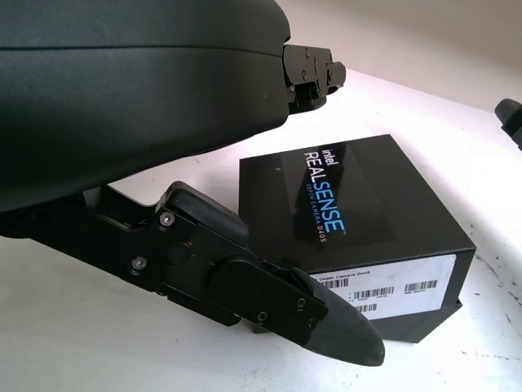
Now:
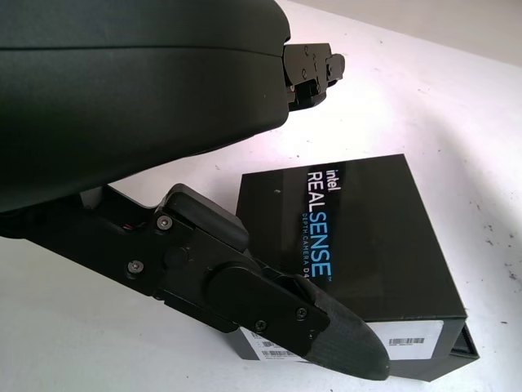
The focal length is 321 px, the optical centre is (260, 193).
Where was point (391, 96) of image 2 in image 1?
[353, 114]
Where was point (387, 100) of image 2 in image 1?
[349, 117]
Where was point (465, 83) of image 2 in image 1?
[413, 109]
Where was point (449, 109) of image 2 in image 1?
[403, 127]
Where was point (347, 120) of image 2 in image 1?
[315, 130]
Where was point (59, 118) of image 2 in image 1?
on the gripper
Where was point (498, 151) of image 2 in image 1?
[449, 160]
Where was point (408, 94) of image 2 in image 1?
[366, 114]
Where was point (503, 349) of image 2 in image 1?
[480, 316]
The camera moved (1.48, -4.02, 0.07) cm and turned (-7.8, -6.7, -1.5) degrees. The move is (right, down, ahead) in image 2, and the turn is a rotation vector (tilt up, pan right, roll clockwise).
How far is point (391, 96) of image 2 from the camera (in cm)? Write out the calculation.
In image 1: (353, 114)
Lens distortion: small
Without the rotation = (353, 114) rotated by (7.8, 6.7, 1.5) degrees = (404, 64)
Parallax in y = 64 − 96 = -32 px
Pixels from centre = 64 − 193 = -129 px
Depth = (focal length × move down − pixels from centre × move ahead) ÷ parallax = (321 × (-4.02) − (-129) × 0.07) ÷ (-32) = (-1290.42 − (-9.03)) ÷ (-32) = -1281.39 ÷ (-32) = 40.0 cm
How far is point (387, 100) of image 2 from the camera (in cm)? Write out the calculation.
In image 1: (349, 117)
Lens distortion: small
Without the rotation = (349, 117) rotated by (7.8, 6.7, 1.5) degrees = (399, 68)
Parallax in y = 68 − 100 = -32 px
Pixels from centre = 68 − 193 = -125 px
Depth = (focal length × move down − pixels from centre × move ahead) ÷ parallax = (321 × (-4.02) − (-125) × 0.07) ÷ (-32) = (-1290.42 − (-8.75)) ÷ (-32) = -1281.67 ÷ (-32) = 40.1 cm
